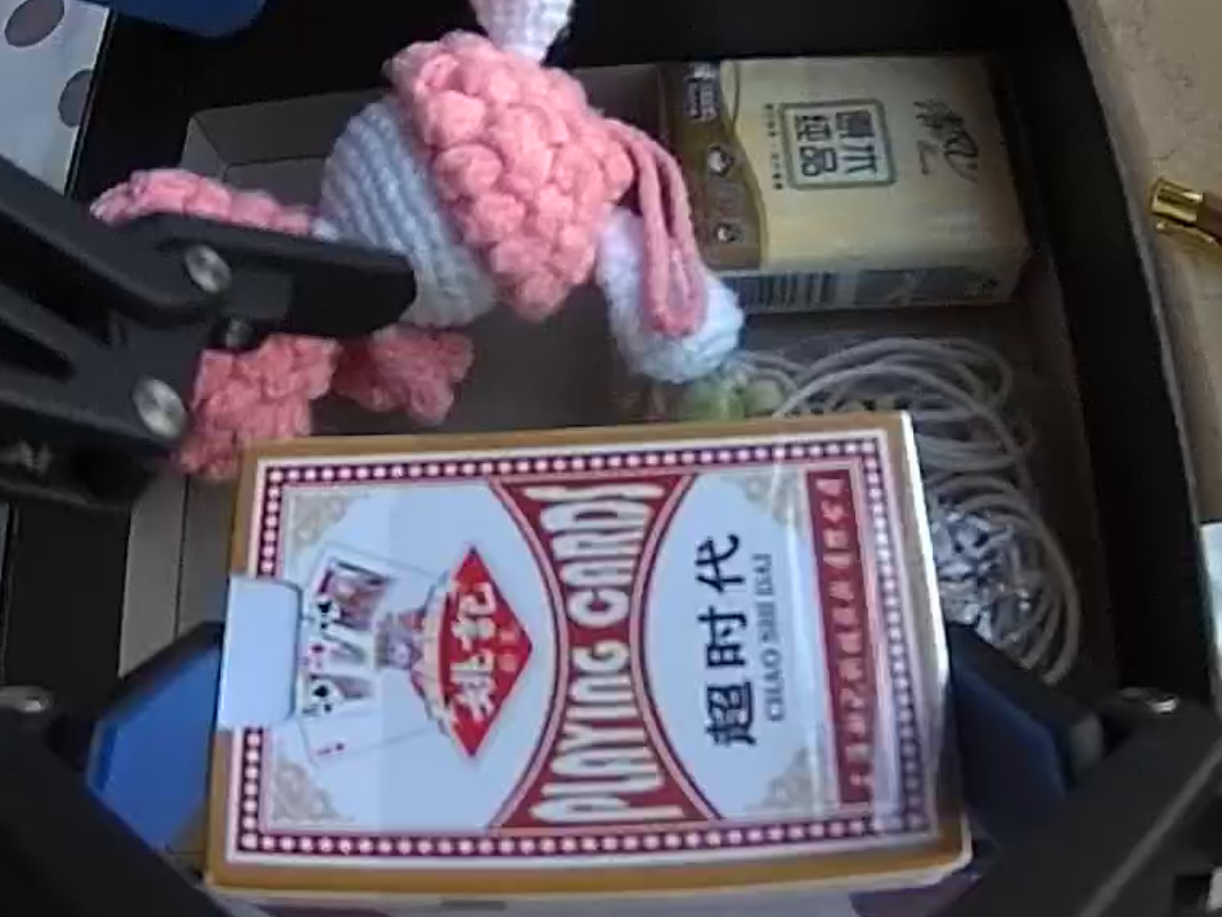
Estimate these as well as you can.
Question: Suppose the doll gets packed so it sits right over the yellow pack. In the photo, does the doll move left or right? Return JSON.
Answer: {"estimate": "right"}

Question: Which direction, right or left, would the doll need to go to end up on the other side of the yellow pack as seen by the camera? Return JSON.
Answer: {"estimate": "right"}

